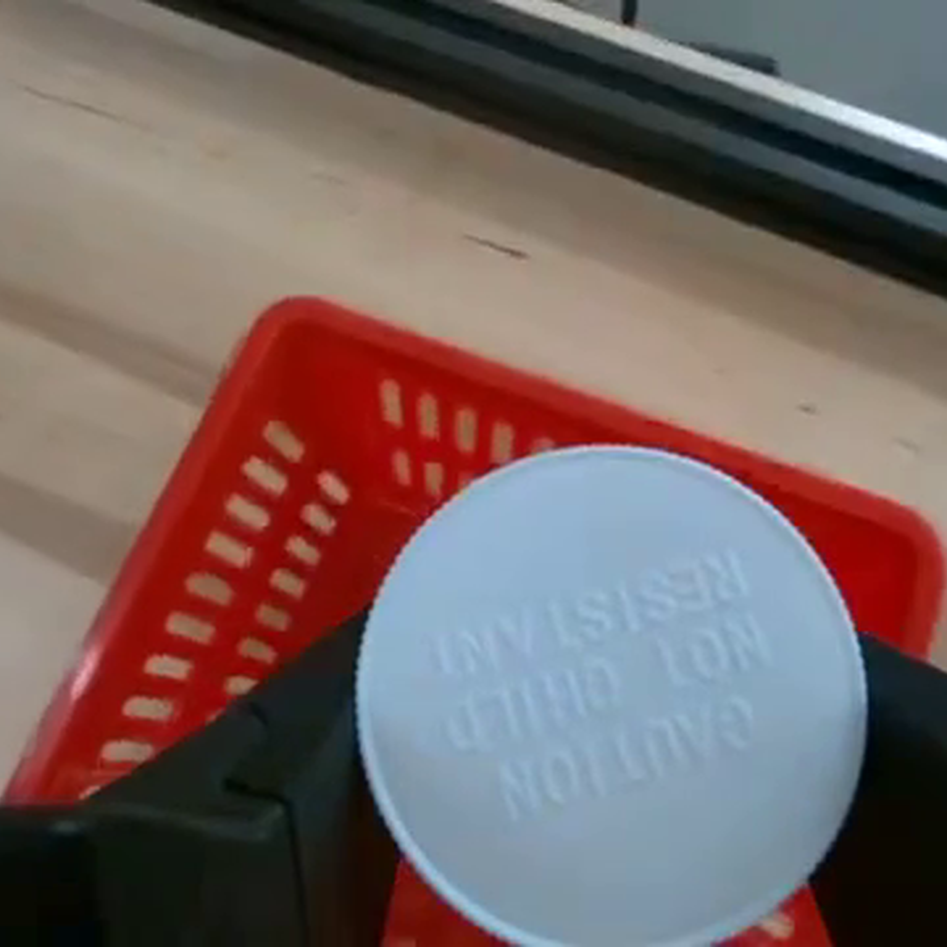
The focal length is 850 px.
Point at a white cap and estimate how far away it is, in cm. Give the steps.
Pixel: (614, 698)
Opposite edges: (359, 697), (864, 697)
Size in the image = 864 − 359 = 505 px
Actual size ≈ 4.5 cm
Distance from the camera = focal length × actual size / size in the image = 850 × 4.5 / 505 = 7.6 cm
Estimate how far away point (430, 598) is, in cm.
7.7
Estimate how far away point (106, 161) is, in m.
0.21
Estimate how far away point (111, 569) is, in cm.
18.3
